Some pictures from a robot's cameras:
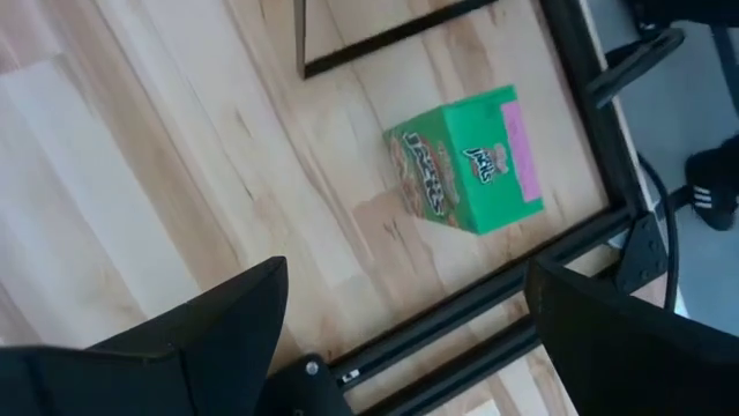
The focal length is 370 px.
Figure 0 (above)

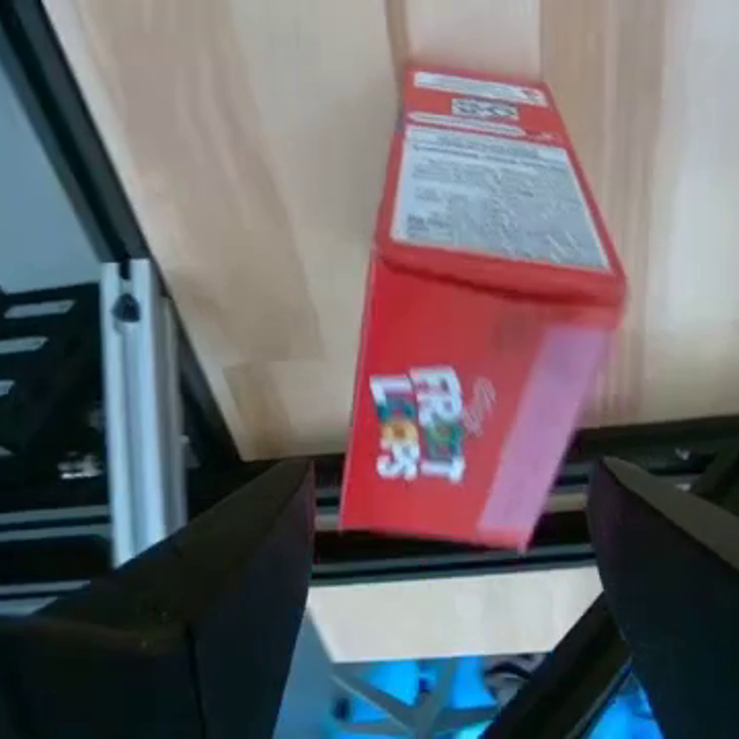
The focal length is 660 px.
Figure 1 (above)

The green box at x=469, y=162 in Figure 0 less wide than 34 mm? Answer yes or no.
no
